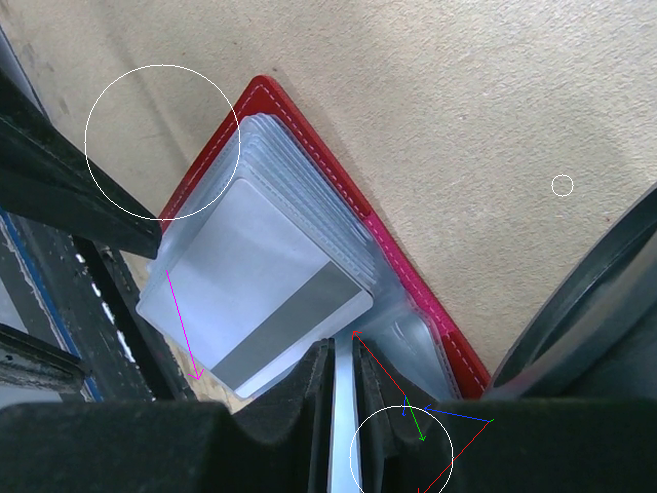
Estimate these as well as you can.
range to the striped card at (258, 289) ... 14.7 cm
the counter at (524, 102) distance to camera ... 10.7 cm
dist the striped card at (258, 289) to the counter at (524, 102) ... 9.5 cm
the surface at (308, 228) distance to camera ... 13.0 cm
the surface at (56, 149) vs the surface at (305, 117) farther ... the surface at (305, 117)
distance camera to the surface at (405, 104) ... 12.5 cm
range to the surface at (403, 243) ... 13.7 cm
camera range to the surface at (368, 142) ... 13.5 cm
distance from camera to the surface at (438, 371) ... 13.5 cm
